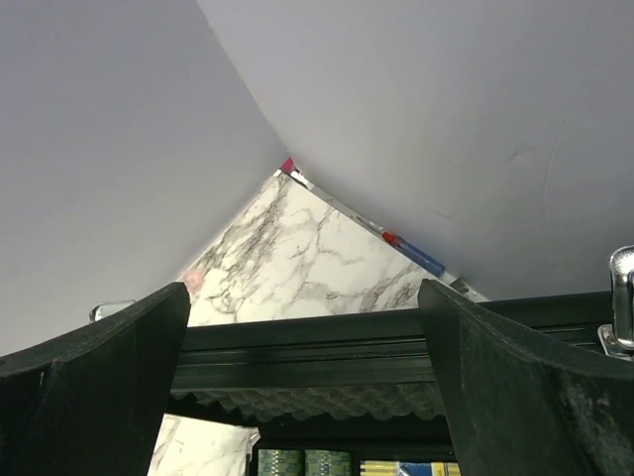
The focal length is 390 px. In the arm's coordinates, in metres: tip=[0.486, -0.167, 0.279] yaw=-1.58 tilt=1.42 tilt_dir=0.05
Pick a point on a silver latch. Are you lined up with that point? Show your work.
Silver latch: at (617, 334)
Going straight down, the gripper lands at: (406, 395)
Error right in the image: about 0.099 m
Error up in the image: about -0.023 m, after correcting for the viewing angle (in raw pixels, the point is above the landing spot)
Image right, in the arm's axes = (cos(yaw), sin(yaw)) = (cos(-1.58), sin(-1.58)) = (-0.009, -1.000)
Image up, in the arm's axes = (-sin(yaw), cos(yaw)) = (1.000, -0.009)
Move = error right * image right + error up * image up = 0.099 * (-0.009, -1.000) + (-0.023) * (1.000, -0.009) = (-0.024, -0.099) m
Goal = tip + move = (0.486, -0.167) + (-0.024, -0.099) = (0.462, -0.266) m
Length of the move = sqrt((-0.024)^2 + (-0.099)^2) = 0.102 m
Lined up (within 0.02 m)? 0.102 >= 0.02, so no
